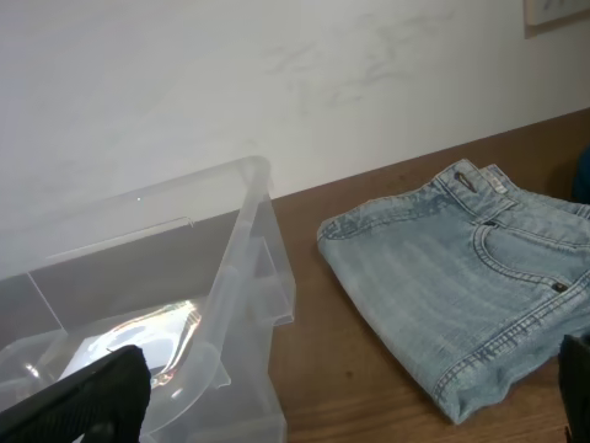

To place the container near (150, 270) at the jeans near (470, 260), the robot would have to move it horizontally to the right in the image.
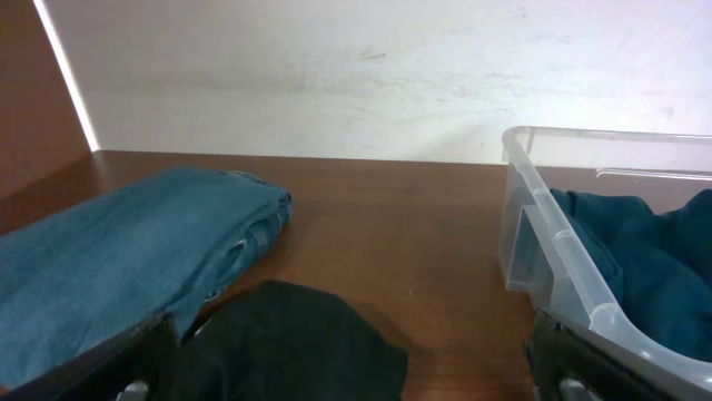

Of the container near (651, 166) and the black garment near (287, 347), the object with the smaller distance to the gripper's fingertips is the black garment.
